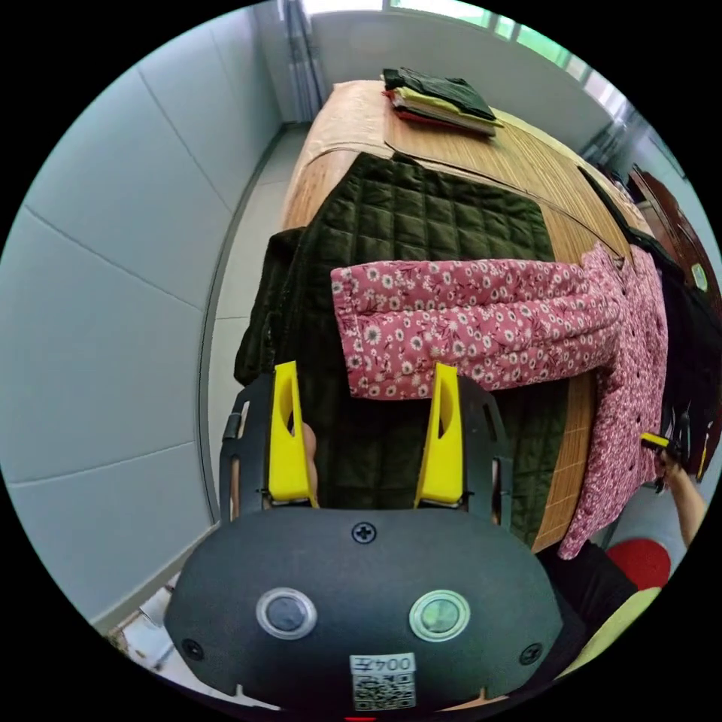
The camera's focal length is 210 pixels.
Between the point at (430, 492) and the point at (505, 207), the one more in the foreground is the point at (430, 492).
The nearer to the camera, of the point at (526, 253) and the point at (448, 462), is the point at (448, 462).
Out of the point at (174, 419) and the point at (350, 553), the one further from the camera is the point at (174, 419).
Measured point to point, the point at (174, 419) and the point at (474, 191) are 927 mm apart.
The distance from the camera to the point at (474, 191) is 235 mm.
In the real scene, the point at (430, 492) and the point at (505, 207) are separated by 405 mm, point to point.
